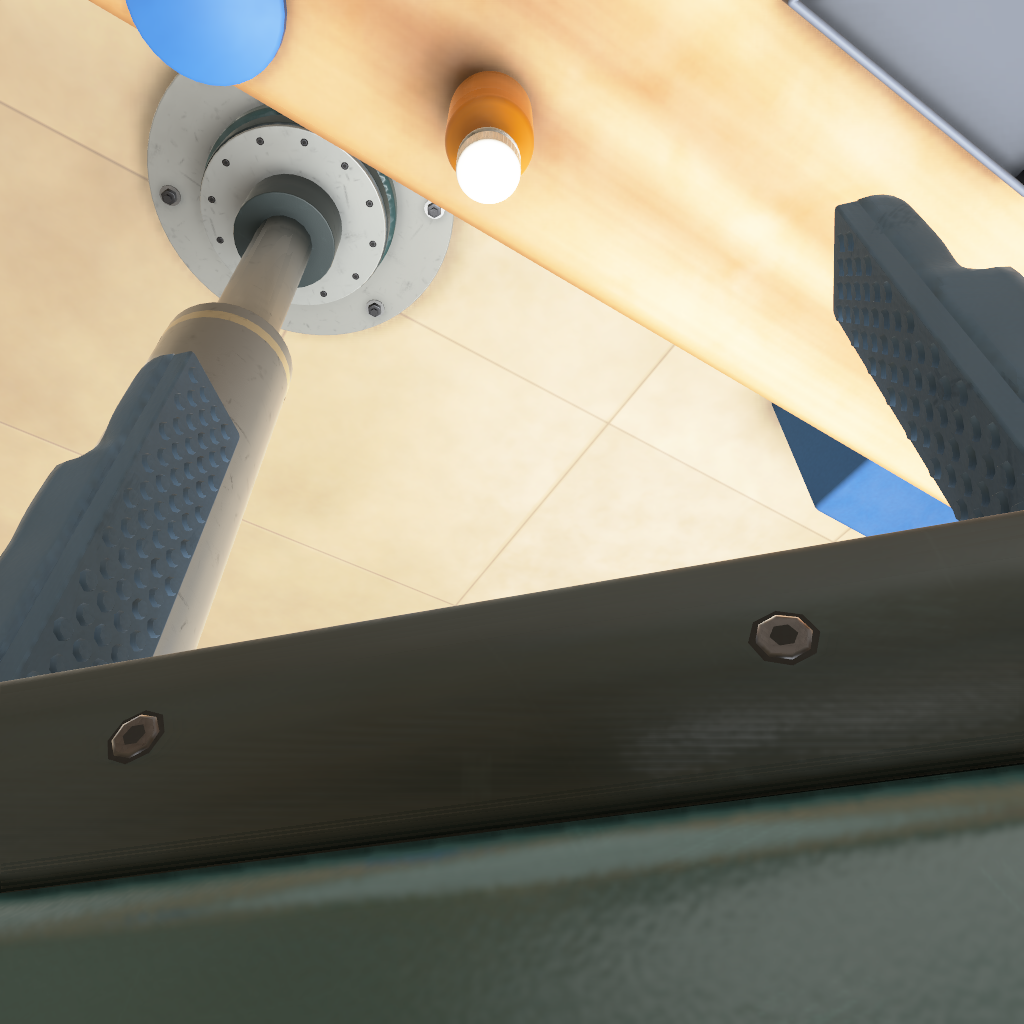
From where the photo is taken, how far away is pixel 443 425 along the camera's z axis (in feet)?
4.421

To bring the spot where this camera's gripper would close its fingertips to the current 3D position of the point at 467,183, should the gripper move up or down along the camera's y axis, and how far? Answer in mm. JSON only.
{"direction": "up", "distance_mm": 71}

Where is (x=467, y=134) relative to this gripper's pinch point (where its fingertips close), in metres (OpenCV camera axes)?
(-0.014, -0.089, 0.122)

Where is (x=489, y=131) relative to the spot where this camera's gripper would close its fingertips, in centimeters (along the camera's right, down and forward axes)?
(-0.6, -8.6, 11.2)

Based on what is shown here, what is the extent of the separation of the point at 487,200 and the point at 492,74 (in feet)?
0.189

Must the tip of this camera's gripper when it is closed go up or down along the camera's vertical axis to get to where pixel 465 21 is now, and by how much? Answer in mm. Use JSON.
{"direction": "up", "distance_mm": 135}

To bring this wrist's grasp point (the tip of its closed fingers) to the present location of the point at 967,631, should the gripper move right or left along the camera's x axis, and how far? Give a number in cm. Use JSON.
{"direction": "right", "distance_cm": 3.1}

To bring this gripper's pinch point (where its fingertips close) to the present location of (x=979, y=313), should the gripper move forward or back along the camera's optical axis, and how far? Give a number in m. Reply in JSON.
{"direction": "back", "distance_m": 0.047}

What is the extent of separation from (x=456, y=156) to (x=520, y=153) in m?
0.021

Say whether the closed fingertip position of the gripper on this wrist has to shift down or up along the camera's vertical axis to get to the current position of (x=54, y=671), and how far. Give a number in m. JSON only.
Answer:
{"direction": "down", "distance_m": 0.051}

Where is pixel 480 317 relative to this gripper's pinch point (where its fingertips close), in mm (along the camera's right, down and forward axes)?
(-45, -250, 1073)

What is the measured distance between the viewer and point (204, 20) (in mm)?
282

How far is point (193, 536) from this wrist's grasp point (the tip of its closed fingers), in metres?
0.064

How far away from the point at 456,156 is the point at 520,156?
24mm

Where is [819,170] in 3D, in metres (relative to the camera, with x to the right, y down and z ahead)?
(0.117, -0.130, 0.321)

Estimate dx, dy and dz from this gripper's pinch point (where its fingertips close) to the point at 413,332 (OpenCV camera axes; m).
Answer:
(-0.144, -0.231, 1.089)

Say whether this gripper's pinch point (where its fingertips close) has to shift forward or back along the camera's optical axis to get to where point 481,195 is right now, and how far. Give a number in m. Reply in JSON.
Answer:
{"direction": "forward", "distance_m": 0.117}

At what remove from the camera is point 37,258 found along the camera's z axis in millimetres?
1160

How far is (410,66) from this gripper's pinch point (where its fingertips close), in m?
0.196

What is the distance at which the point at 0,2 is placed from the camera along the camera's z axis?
95.9 centimetres
